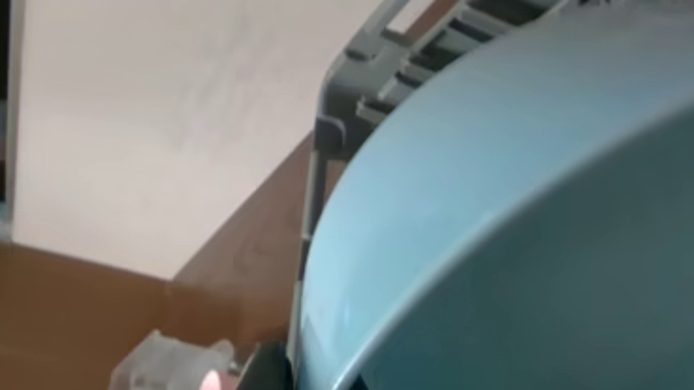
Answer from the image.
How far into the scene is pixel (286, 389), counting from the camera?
Its depth is about 7.6 centimeters.
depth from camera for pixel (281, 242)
Roughly 75.4 centimeters from the viewpoint.
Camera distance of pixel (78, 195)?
Maybe 101.4 centimeters.
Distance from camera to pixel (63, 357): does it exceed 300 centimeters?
no
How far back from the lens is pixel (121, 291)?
I'd say 133.6 centimeters.
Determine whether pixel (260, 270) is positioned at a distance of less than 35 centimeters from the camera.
no
